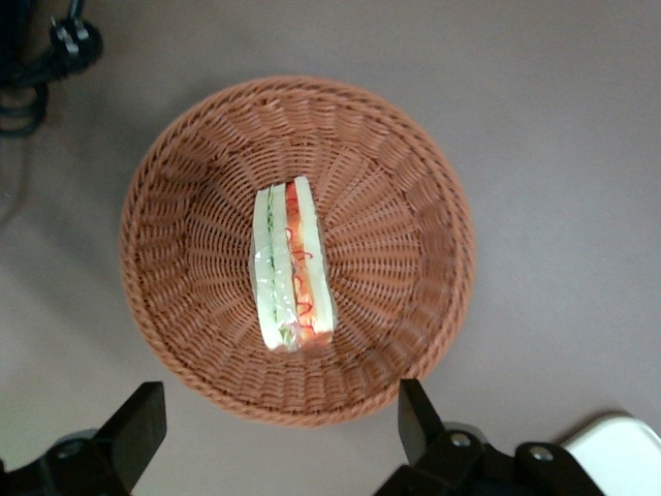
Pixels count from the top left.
> distance camera the spot at pixel (x=433, y=345)
I need it in mm.
331
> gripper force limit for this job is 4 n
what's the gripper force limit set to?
4 n
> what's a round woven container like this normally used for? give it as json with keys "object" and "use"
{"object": "wicker basket", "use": "holding or serving food and small items"}
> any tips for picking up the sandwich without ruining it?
grip it gently by its sides so the soft bread and filling don't get squashed.
> does the round reddish-brown wicker basket at (x=186, y=300) exceed 930 mm in distance from the camera
Answer yes or no.
No
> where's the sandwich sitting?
it's lying inside the round woven basket.
